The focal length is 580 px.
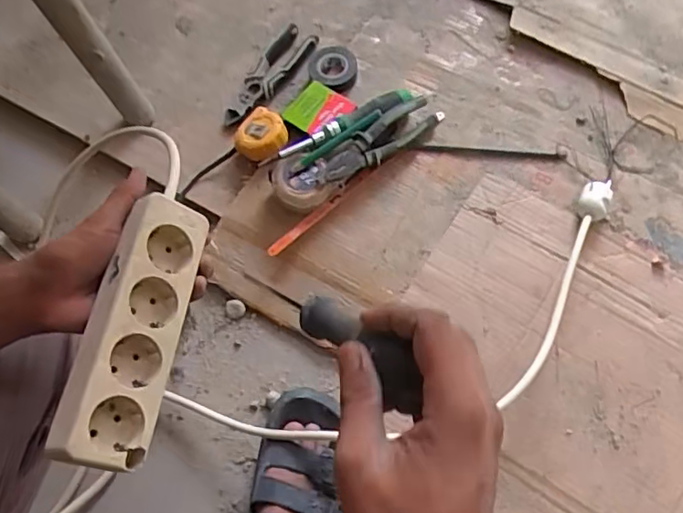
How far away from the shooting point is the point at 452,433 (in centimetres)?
25.0

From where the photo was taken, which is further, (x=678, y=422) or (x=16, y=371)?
(x=678, y=422)

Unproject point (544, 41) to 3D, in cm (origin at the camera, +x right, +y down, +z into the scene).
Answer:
(28.4, -30.0, 81.2)

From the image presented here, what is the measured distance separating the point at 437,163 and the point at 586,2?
0.337 metres

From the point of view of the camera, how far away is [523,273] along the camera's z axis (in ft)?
2.266

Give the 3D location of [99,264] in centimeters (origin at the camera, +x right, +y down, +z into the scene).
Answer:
(-17.8, 0.6, 42.7)

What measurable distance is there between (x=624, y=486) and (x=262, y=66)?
2.235 feet

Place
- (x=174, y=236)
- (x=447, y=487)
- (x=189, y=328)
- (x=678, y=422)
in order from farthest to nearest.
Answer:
(x=189, y=328), (x=678, y=422), (x=174, y=236), (x=447, y=487)

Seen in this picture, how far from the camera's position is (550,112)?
0.787 m

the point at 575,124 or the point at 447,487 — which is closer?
the point at 447,487

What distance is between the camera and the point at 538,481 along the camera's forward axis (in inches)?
24.31

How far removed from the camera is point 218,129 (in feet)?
2.626

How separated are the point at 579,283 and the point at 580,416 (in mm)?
152

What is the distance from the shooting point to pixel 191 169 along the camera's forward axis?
2.626 ft

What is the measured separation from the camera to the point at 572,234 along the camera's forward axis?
70.5 centimetres

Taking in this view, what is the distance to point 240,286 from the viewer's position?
71.2cm

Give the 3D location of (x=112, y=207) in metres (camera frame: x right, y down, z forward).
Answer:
(-0.175, -0.038, 0.445)

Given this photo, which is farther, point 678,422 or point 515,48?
point 515,48

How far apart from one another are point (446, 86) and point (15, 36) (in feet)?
2.051

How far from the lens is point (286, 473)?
57.8 centimetres

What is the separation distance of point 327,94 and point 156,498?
0.540 m

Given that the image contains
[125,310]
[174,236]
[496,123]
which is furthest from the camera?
[496,123]

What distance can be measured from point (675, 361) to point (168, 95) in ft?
2.405
